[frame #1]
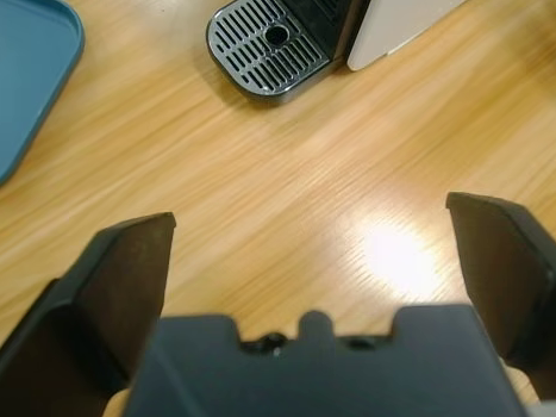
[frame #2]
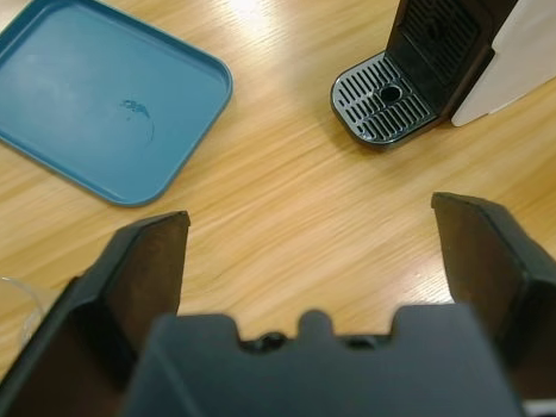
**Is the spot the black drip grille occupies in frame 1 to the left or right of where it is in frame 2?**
Left.

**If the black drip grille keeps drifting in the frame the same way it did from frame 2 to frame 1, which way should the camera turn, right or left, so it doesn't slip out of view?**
Left.

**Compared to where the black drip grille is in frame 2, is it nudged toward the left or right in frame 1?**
Left.

